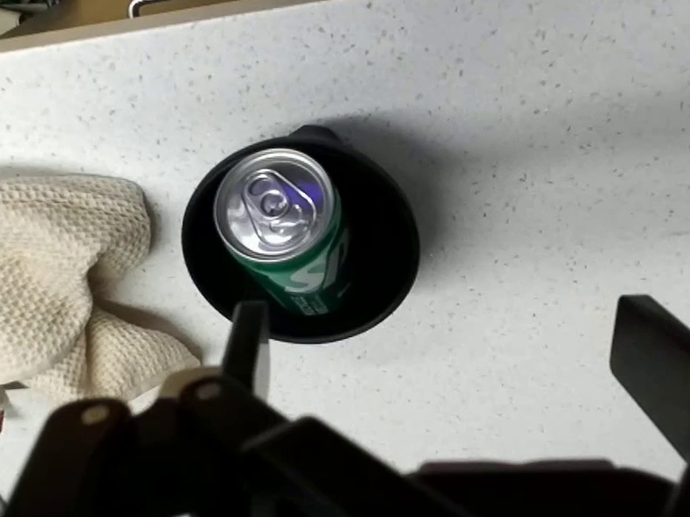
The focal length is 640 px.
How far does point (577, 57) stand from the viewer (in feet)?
1.077

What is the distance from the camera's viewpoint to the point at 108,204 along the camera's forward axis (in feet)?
1.158

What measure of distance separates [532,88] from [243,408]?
27.9cm

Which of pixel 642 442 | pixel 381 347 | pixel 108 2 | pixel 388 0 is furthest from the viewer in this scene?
pixel 108 2

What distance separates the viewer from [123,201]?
1.175 ft

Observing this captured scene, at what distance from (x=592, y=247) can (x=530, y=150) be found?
78 mm

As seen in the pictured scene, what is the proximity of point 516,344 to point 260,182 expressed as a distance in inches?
9.20

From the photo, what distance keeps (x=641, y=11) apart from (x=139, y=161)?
272mm

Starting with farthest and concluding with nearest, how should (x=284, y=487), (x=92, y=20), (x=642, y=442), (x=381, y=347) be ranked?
(x=92, y=20) → (x=642, y=442) → (x=381, y=347) → (x=284, y=487)

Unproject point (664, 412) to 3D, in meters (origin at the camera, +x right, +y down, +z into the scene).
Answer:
(0.068, 0.033, 0.141)

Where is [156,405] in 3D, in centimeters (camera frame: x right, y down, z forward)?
(-3.5, 2.8, 11.9)

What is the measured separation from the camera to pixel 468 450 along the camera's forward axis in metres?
0.498

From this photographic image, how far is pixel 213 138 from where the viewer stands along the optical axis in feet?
1.165

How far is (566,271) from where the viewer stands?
0.401m

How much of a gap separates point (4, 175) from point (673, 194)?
0.385 m

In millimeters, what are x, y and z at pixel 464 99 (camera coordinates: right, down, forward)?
(62, -84, 341)

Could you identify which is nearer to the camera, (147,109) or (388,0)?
(388,0)

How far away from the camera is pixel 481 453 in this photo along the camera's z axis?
19.65 inches

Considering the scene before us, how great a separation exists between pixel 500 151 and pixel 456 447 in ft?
0.807

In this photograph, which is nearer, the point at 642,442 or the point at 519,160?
the point at 519,160

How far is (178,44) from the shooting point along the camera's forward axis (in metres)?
0.326

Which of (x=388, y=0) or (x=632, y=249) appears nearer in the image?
(x=388, y=0)

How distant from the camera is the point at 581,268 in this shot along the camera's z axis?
1.311ft
